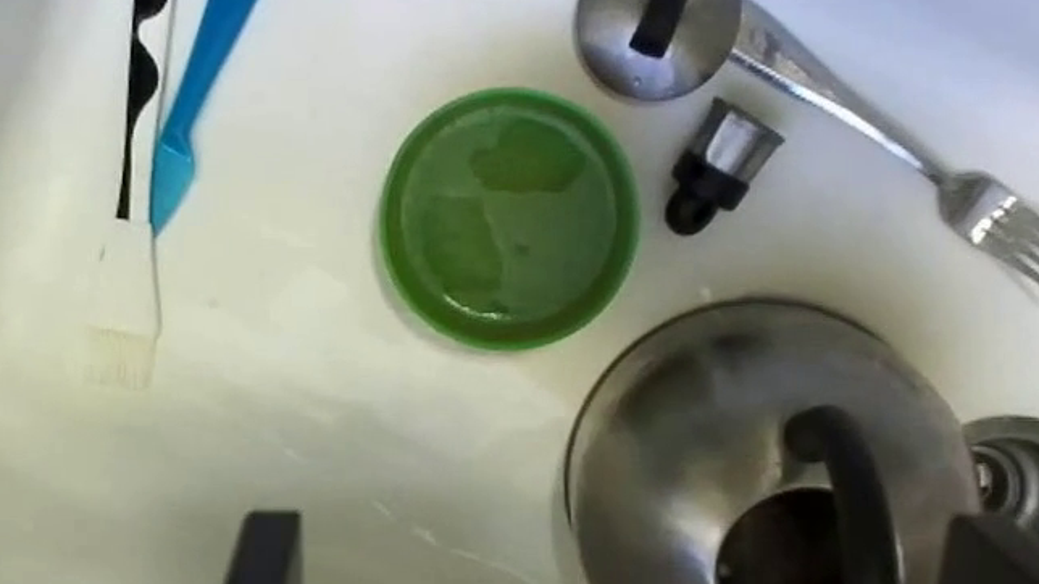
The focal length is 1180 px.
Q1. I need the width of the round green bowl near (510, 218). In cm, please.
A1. 12.7 cm

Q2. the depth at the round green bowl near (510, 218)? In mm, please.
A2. 593 mm

